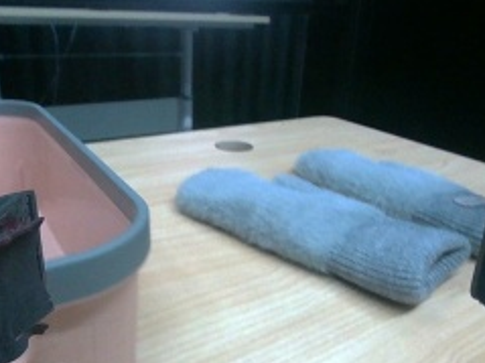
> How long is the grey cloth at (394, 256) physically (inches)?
8.3 inches
